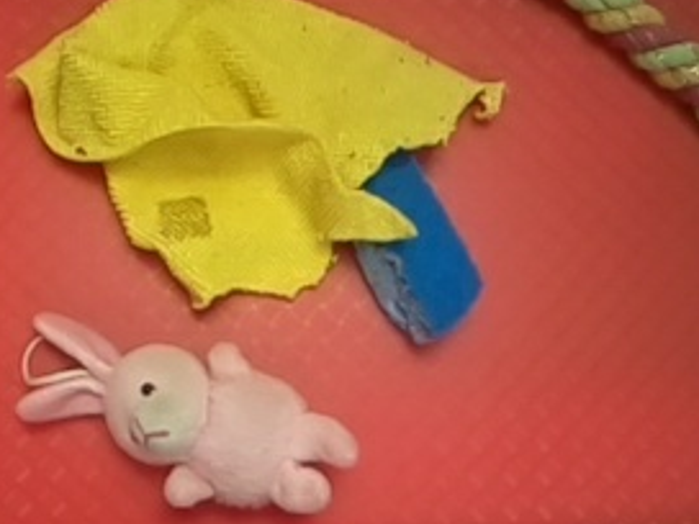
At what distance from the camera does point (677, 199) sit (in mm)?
315

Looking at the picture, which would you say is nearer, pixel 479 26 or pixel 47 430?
pixel 47 430

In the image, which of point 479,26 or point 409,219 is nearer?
point 409,219

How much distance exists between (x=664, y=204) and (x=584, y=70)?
0.181 feet

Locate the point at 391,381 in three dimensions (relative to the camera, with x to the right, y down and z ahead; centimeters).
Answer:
(1.5, 4.0, 28.9)

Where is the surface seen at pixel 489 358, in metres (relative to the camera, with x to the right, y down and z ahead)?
(0.048, 0.033, 0.295)

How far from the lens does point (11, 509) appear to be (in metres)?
0.26

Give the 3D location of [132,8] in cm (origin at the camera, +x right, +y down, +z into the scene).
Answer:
(-7.3, -8.6, 29.2)

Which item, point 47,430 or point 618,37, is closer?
point 47,430

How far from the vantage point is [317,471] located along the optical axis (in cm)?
27.9

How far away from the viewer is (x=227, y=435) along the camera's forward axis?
25.4 cm

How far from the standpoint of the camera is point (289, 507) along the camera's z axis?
0.840 feet

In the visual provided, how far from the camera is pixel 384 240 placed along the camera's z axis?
27.4 centimetres

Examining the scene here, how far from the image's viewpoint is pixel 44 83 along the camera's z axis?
0.911 ft

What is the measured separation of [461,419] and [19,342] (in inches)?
5.98

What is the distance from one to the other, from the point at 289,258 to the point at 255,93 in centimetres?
5.5

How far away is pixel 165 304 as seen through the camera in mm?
284

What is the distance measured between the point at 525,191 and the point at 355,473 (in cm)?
11.4

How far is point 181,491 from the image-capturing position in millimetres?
255

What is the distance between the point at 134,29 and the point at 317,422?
0.475 feet

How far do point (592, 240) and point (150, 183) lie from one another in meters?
0.15
